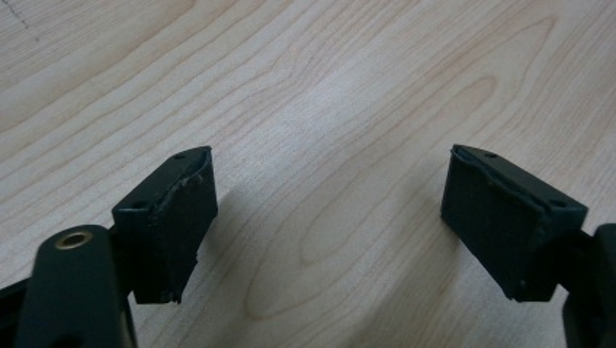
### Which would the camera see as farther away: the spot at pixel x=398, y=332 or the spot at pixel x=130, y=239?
the spot at pixel x=398, y=332

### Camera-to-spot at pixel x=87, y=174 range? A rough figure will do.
11 cm

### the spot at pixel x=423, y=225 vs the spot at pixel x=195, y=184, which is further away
the spot at pixel x=423, y=225

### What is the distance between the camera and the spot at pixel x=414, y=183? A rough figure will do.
11 cm

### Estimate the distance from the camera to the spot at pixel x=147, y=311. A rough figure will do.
9 cm

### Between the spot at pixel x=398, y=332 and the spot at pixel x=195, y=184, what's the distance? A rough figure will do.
7 cm

